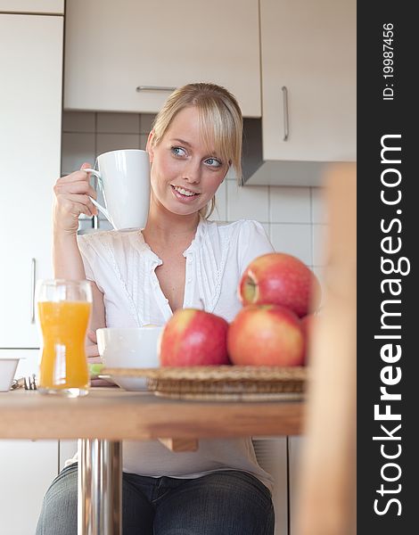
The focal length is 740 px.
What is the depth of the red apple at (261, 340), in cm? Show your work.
Endpoints: (227, 336), (303, 336)
Real span ≈ 6.3 cm
Span in the image = 303 − 227 = 76 px
Distance = focal length × real span ÷ span in the image = 740 × 6.3 ÷ 76 = 61.3 cm
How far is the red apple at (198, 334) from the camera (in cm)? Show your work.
Endpoints: (161, 338), (227, 338)
Real span ≈ 5.7 cm
Span in the image = 227 − 161 = 66 px
Distance = focal length × real span ÷ span in the image = 740 × 5.7 ÷ 66 = 63.9 cm
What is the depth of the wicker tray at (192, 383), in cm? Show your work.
Endpoints: (104, 377), (306, 377)
Real span ≈ 16.2 cm
Span in the image = 306 − 104 = 202 px
Distance = focal length × real span ÷ span in the image = 740 × 16.2 ÷ 202 = 59.3 cm
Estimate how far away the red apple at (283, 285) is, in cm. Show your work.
Endpoints: (239, 284), (318, 285)
Real span ≈ 7.2 cm
Span in the image = √((318 − 239)² + (285 − 284)²) = 79 px
Distance = focal length × real span ÷ span in the image = 740 × 7.2 ÷ 79 = 67.4 cm
